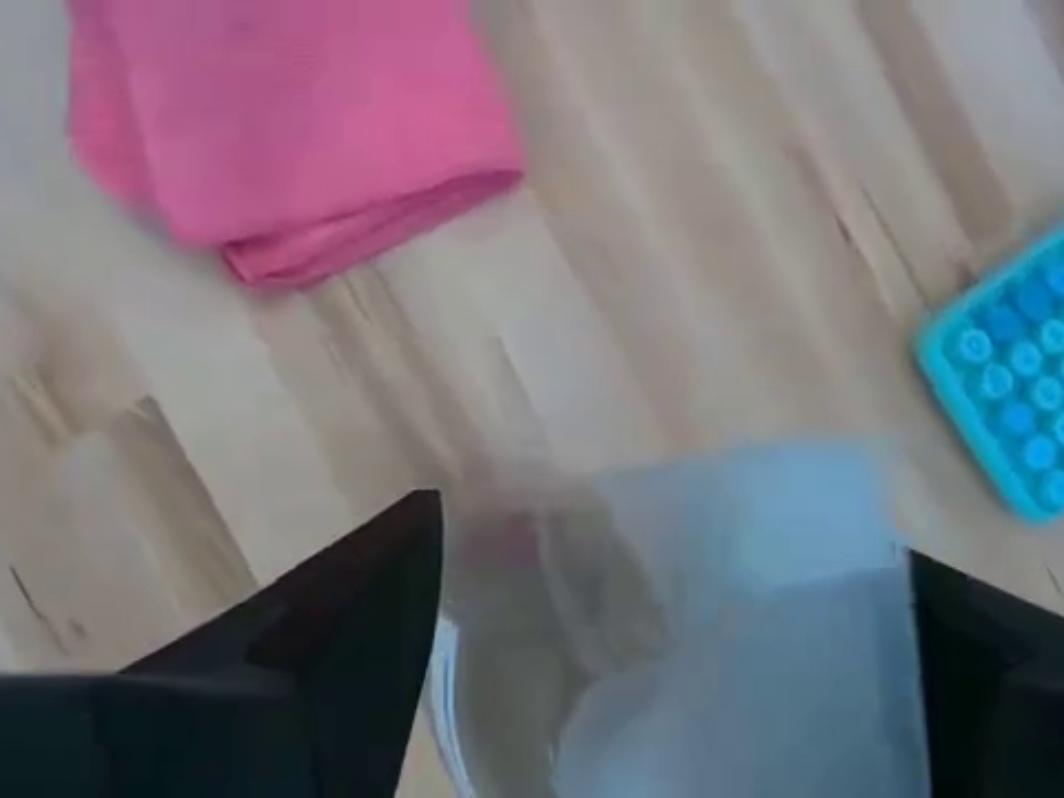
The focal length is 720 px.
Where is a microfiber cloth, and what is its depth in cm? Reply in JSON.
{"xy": [291, 123], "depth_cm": 27.6}
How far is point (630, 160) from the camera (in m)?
0.324
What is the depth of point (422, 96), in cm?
28.7
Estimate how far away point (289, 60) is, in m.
0.277
